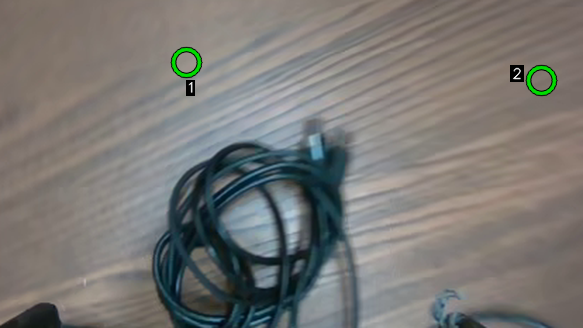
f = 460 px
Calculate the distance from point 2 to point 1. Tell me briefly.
Measured in 3D, the distance from point 2 to point 1 is 24.9 centimeters.
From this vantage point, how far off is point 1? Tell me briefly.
From the viewpoint of this photo, point 1 is 30.7 centimeters away.
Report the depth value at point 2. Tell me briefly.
The range from the camera to point 2 is 33.7 centimeters.
